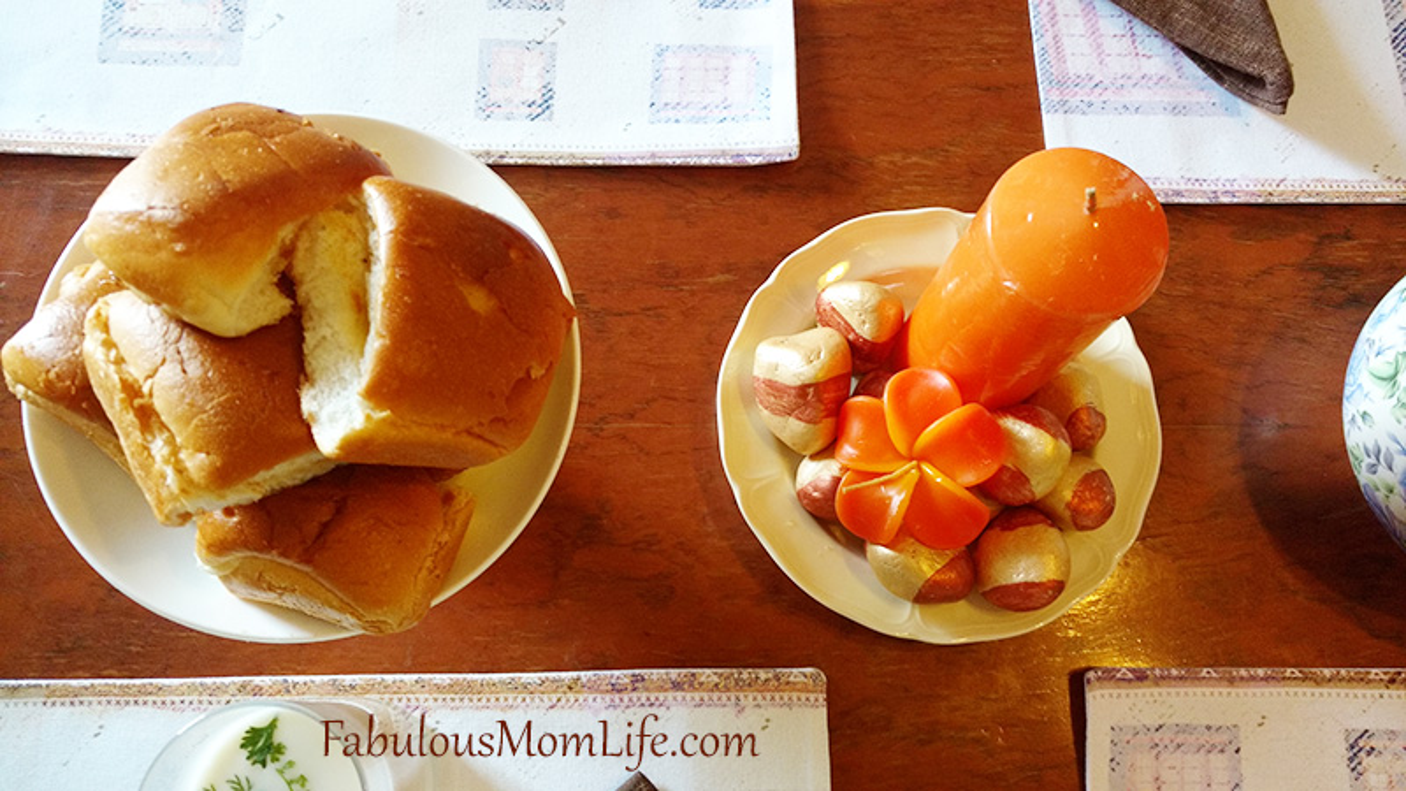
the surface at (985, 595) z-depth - 58.4 centimeters
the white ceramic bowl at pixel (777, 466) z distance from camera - 60.8 centimeters
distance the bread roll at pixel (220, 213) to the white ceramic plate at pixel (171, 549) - 16.3 centimeters
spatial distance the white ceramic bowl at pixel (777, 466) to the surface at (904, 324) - 9.6 centimeters
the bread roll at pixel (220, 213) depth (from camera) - 45.5 centimeters
